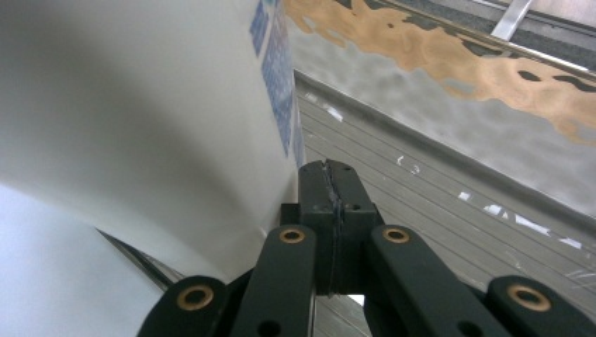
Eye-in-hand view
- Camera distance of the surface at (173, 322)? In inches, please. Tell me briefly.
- The z-distance from the camera to the surface at (173, 322) is 2.0in.
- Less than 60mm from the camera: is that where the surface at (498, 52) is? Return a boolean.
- false
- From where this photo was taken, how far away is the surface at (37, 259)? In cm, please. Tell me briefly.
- The depth of the surface at (37, 259) is 17.0cm.
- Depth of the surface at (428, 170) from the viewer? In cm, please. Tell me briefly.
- The surface at (428, 170) sits 18.4cm from the camera.
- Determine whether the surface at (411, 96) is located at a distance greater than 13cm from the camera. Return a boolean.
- true
